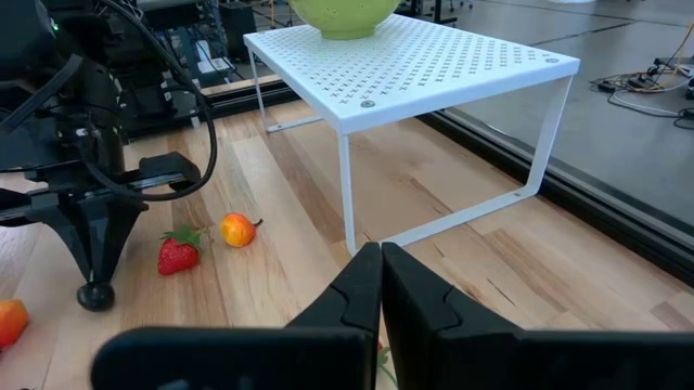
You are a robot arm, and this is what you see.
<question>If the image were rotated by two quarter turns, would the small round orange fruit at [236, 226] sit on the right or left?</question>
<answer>right</answer>
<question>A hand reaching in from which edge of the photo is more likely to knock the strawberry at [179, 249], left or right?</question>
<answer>left</answer>
